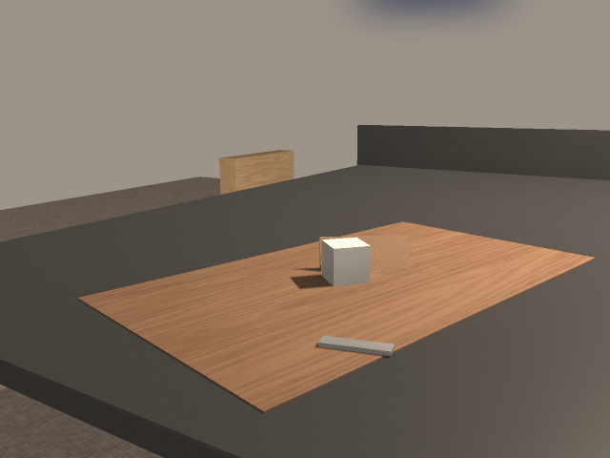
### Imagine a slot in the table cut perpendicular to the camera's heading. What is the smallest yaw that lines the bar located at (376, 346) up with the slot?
18 degrees

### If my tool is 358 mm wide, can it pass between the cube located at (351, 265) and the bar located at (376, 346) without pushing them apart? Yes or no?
no

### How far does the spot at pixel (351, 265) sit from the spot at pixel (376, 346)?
211 mm

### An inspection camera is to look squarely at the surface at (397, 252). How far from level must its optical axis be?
24 degrees

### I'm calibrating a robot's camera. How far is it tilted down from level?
13 degrees

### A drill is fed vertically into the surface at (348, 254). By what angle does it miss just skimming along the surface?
0 degrees

